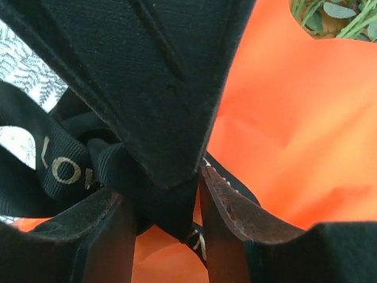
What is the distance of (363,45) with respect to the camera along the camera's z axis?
258 millimetres

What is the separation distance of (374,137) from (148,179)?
179mm

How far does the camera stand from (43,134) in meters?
0.126

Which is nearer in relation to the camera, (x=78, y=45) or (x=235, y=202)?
(x=78, y=45)

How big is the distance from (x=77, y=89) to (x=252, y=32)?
0.647ft

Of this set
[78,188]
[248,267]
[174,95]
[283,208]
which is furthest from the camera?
[283,208]

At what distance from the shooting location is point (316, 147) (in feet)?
0.666

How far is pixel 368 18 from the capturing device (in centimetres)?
29.0

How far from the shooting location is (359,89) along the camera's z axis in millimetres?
229

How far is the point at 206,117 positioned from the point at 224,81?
1.1cm

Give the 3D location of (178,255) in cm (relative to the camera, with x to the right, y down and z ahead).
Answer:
(-0.6, 5.9, 16.4)

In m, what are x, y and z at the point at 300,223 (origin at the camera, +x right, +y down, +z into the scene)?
(0.069, 0.051, 0.197)

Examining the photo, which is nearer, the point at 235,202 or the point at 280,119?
the point at 235,202

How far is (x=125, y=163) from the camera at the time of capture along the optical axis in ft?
0.353

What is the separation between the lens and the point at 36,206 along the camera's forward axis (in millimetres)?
122

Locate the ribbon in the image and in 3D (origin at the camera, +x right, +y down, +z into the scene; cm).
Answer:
(52, 169), at (-5.4, 1.1, 12.2)

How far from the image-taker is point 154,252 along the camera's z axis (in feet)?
0.527

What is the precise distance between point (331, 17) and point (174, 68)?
29.1cm
